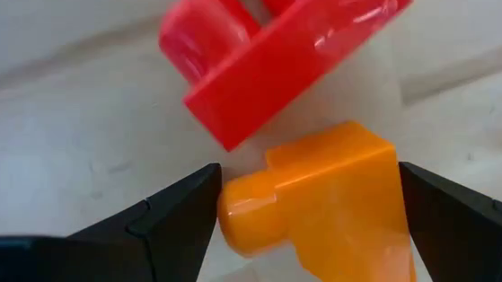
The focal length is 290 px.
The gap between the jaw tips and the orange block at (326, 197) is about 23 millimetres.
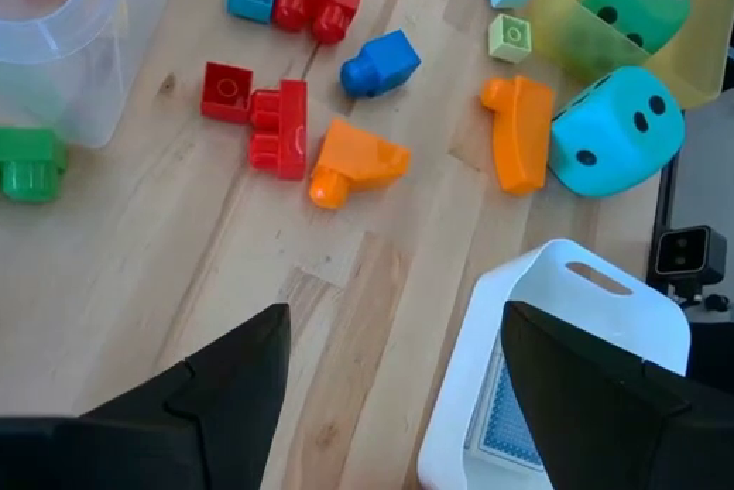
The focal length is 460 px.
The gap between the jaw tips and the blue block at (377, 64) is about 279 millimetres.
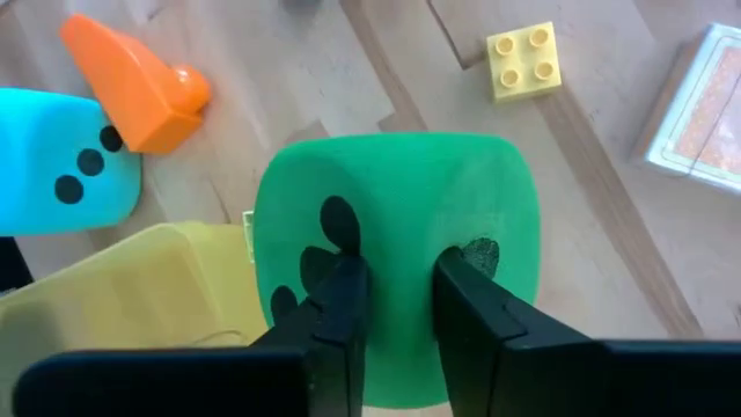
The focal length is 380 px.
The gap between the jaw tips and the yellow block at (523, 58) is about 136 millimetres.
